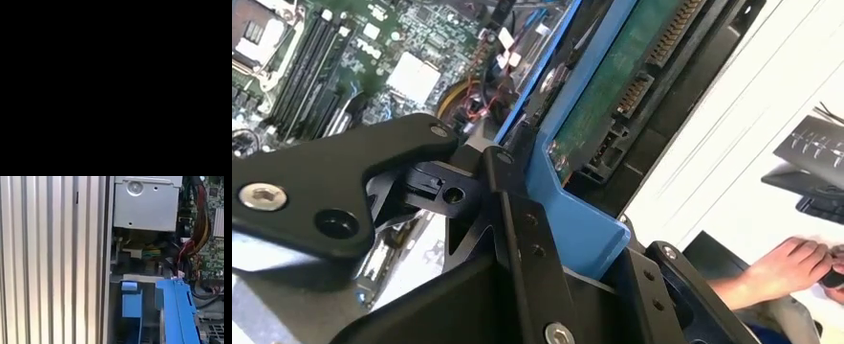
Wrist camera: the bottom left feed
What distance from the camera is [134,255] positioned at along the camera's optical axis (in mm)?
380

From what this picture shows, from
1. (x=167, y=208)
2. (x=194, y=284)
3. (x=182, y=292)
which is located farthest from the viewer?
(x=194, y=284)

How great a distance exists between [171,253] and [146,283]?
0.286 ft

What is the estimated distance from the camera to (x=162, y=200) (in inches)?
11.81

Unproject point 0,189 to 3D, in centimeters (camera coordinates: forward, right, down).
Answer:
(52.3, -18.2, -11.7)

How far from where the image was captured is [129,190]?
305mm

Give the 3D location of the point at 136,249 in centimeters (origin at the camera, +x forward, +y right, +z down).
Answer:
(38.0, 3.2, -1.4)

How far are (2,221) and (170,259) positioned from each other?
0.30m

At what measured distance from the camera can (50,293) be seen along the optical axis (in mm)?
536

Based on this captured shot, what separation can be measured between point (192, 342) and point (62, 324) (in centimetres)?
43.3

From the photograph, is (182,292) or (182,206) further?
(182,206)

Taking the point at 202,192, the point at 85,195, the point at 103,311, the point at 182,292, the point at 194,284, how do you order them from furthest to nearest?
the point at 85,195 → the point at 194,284 → the point at 202,192 → the point at 103,311 → the point at 182,292

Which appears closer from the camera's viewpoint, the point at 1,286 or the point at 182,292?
the point at 182,292

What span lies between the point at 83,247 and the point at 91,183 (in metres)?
0.10

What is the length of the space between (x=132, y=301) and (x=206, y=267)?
0.582 feet

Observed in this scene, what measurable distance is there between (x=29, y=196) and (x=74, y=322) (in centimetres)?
22.8

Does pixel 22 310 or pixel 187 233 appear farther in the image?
pixel 22 310

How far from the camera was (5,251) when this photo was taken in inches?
21.07

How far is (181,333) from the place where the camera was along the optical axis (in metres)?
0.15

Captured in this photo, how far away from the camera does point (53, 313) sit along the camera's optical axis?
0.54 metres

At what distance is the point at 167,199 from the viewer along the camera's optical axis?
29.9 cm

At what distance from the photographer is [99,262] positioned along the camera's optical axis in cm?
51.8

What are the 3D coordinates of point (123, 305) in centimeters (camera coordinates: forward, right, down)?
(33.2, 1.4, 5.2)
